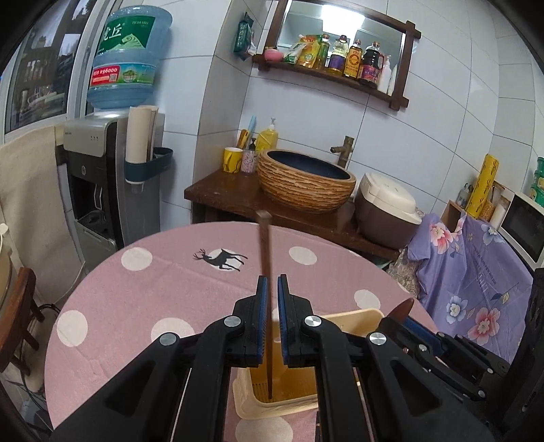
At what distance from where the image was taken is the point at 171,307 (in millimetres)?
295

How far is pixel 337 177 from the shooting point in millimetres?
846

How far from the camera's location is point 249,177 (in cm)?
90.4

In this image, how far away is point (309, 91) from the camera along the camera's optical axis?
2.730 ft

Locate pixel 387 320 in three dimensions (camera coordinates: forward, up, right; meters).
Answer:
(0.136, -0.073, 0.092)

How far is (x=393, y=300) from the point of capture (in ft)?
1.367

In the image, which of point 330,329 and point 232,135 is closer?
point 330,329

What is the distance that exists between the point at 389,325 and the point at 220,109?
86.0 cm

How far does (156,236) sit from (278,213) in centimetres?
37.7

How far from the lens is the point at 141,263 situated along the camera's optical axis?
34.9 centimetres

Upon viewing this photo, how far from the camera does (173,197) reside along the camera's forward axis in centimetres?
77.6

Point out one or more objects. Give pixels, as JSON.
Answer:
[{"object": "dark chopstick", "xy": [265, 251]}]

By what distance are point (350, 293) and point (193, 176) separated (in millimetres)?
649

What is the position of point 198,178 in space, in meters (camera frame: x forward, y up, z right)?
(0.762, 0.194, -0.287)

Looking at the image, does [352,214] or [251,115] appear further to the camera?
[251,115]

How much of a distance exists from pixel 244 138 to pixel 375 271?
808mm

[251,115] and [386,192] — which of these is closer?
[386,192]

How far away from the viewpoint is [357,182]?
0.990m
